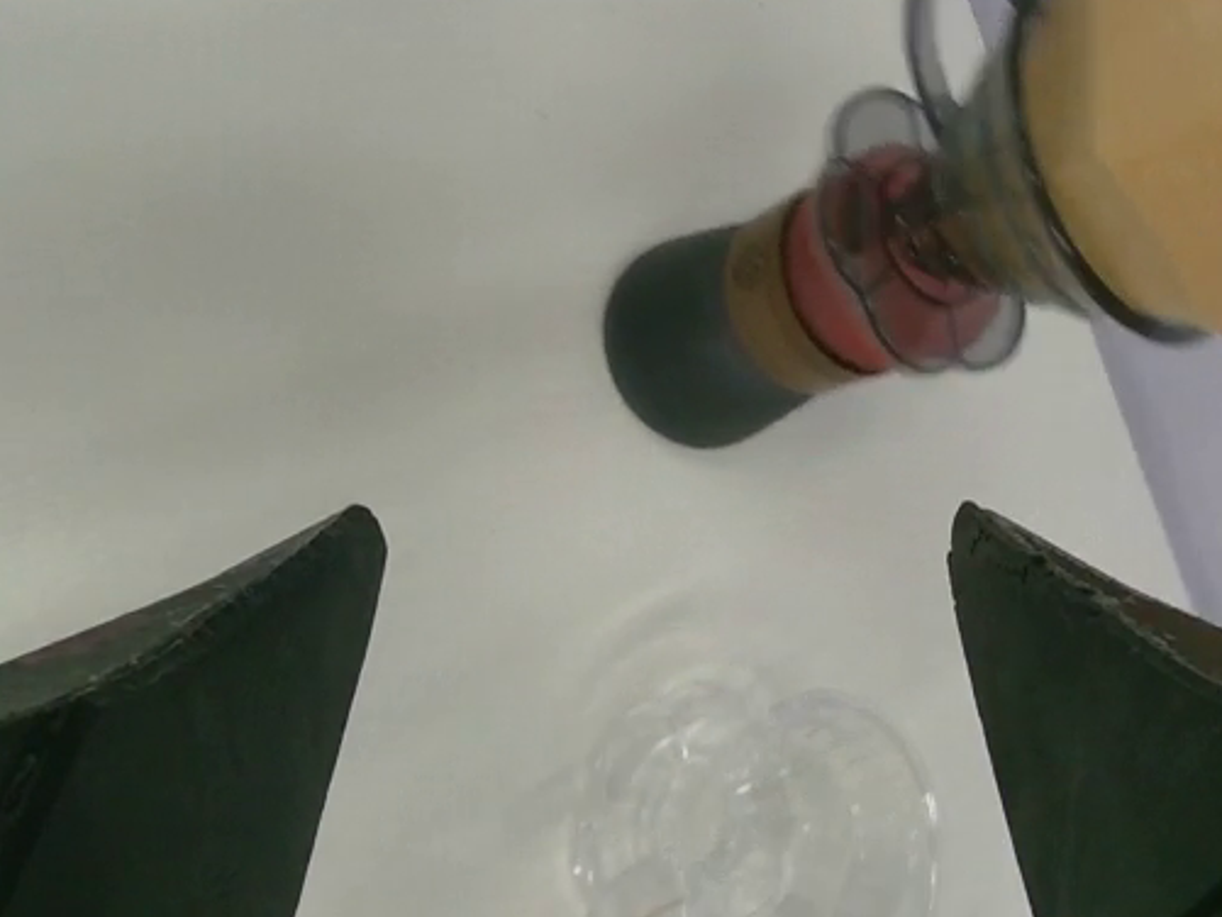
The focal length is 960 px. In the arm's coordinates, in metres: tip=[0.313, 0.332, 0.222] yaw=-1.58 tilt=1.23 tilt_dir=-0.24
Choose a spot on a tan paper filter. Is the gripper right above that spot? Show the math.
Tan paper filter: at (1191, 118)
Going straight down, the gripper lands at: (333, 607)
Error right in the picture ≈ 0.120 m
Error up in the picture ≈ 0.100 m
Picture right, in the arm's axes = (cos(yaw), sin(yaw)) = (cos(-1.58), sin(-1.58)) = (-0.009, -1.000)
Picture up, in the arm's axes = (-sin(yaw), cos(yaw)) = (1.000, -0.009)
Move = error right × picture right + error up × picture up = 0.120 × (-0.009, -1.000) + 0.100 × (1.000, -0.009) = (0.099, -0.121) m
Goal = tip + move = (0.313, 0.332) + (0.099, -0.121) = (0.412, 0.211) m
Length of the move = √(0.099² + (-0.121)²) = 0.156 m
Lined up (within 0.02 m)? 0.156 ≥ 0.02, so no
